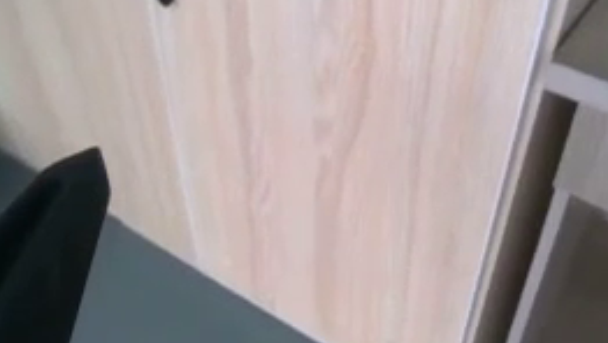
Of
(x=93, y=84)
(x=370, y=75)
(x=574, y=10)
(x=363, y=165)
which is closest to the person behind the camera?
(x=574, y=10)

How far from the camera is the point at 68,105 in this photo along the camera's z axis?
1.07 metres

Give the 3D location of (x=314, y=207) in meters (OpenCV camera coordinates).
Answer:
(0.015, 0.044, 0.880)

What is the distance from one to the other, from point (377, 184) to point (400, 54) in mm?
168

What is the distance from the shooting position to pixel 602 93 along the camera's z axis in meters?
0.57

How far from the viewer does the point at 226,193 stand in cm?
97.1

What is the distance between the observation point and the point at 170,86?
0.90 m

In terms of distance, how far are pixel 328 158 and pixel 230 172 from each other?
172mm

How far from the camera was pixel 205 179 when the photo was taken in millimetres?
981

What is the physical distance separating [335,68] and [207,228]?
1.351ft

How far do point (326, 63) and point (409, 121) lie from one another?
9.6cm

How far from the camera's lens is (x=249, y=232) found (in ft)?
3.27

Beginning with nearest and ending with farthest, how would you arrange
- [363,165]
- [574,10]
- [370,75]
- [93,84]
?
[574,10]
[370,75]
[363,165]
[93,84]

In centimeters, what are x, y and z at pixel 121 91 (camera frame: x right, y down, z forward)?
(-22.5, -9.8, 96.6)

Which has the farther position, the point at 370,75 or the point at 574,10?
the point at 370,75

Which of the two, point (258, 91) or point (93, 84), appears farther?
point (93, 84)

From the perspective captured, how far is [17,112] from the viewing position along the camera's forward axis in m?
1.19

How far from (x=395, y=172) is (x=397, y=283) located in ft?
0.58

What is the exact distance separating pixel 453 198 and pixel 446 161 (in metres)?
0.05

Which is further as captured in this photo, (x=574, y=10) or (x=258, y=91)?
(x=258, y=91)

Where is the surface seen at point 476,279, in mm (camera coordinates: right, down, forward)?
(185, 115, 793)

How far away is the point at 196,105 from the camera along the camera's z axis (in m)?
0.89

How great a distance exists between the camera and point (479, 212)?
729mm
